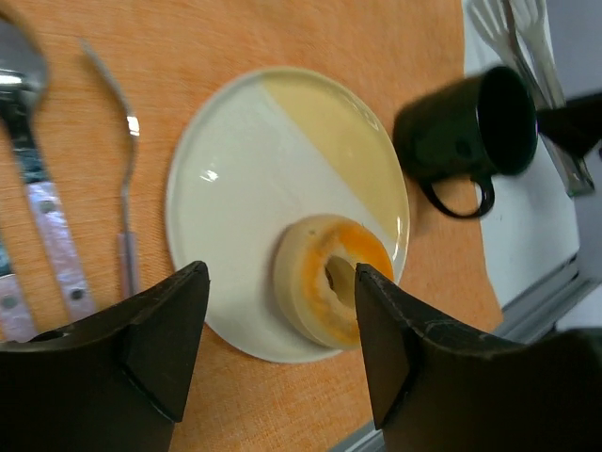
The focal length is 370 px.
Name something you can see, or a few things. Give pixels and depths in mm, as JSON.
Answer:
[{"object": "fork", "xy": [125, 208], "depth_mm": 203}, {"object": "plate", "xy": [245, 160], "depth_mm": 245}, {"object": "spoon", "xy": [38, 217], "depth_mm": 177}]

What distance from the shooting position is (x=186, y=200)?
22.1 centimetres

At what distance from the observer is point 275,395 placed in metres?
0.25

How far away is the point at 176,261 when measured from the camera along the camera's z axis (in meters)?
0.21

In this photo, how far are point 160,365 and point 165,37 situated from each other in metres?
0.20

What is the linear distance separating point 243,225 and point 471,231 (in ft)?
0.88

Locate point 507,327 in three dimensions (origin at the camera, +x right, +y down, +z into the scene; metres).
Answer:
(0.260, 0.119, 0.446)

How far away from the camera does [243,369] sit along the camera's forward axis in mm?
244

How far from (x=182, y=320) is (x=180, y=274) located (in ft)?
0.06

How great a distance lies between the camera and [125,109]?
0.678ft

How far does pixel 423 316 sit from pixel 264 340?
0.571 feet

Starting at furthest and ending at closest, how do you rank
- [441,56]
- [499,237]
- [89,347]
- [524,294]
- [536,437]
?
[524,294] > [499,237] > [441,56] > [89,347] > [536,437]

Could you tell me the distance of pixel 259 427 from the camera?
0.804 ft

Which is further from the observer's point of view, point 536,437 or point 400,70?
point 400,70

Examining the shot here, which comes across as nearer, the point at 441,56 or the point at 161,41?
the point at 161,41

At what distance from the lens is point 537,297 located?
1.654 ft

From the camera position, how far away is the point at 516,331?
45.6 cm

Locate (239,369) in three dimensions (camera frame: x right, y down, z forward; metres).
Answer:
(-0.036, 0.092, 0.243)
